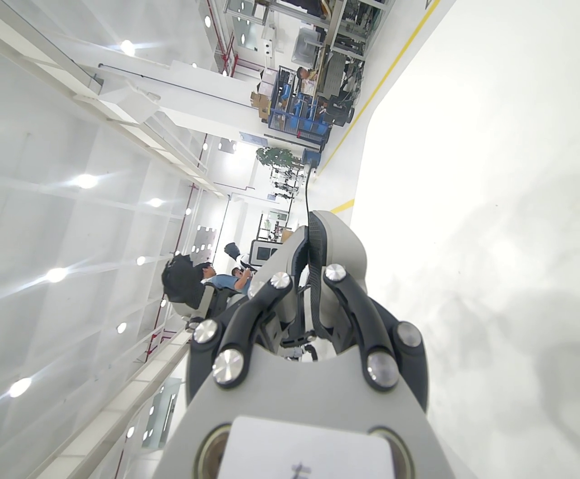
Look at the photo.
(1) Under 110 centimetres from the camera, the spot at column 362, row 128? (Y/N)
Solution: N
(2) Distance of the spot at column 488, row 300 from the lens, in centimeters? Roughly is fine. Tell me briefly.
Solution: Estimated at 18 centimetres.
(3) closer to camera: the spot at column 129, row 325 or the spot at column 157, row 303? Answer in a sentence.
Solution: I'd say the spot at column 129, row 325.
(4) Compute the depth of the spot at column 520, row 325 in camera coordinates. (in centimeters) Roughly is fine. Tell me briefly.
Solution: Somewhere near 15 centimetres.
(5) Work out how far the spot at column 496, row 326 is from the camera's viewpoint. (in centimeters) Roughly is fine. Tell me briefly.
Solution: Somewhere near 17 centimetres.
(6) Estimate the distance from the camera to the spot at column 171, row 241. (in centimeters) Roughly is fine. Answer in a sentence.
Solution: It's 625 centimetres away.
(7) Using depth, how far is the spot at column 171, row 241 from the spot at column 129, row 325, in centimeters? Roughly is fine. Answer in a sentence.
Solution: They're about 233 centimetres apart.
